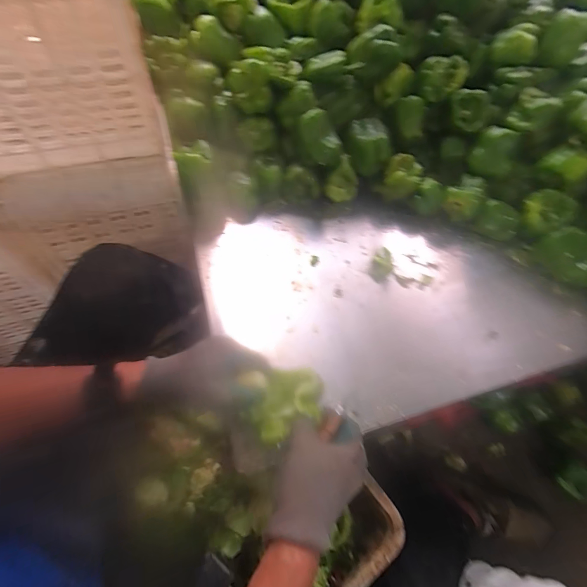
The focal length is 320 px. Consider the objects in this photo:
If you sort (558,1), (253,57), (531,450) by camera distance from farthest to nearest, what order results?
1. (531,450)
2. (558,1)
3. (253,57)

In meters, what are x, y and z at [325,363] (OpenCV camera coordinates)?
(0.052, 0.112, 0.513)

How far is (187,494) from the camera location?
0.552 m

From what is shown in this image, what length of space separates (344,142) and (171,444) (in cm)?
67.1

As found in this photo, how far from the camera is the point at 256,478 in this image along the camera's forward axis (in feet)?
1.811

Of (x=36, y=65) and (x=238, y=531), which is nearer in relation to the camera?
(x=36, y=65)

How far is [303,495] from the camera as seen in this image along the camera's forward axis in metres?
0.309

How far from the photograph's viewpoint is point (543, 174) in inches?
24.46

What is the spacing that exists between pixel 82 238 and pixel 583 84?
970 mm

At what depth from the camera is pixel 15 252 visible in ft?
1.854

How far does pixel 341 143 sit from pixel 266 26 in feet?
0.901

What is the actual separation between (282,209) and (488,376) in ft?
1.592

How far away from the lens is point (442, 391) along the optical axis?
483 millimetres

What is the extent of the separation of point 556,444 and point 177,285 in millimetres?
978

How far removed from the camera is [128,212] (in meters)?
0.568

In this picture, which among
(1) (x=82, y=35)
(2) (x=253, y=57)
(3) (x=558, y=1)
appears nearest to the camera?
(1) (x=82, y=35)

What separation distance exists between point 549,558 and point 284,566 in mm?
818

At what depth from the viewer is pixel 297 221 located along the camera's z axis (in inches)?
26.27

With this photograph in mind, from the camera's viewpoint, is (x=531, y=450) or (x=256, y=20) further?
(x=531, y=450)

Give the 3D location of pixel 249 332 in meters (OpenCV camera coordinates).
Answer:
(-0.074, 0.067, 0.542)

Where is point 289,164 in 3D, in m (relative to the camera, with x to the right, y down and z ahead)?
(-0.008, -0.256, 0.636)

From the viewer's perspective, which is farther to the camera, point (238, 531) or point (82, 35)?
point (238, 531)

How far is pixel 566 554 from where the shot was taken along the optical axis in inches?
29.62
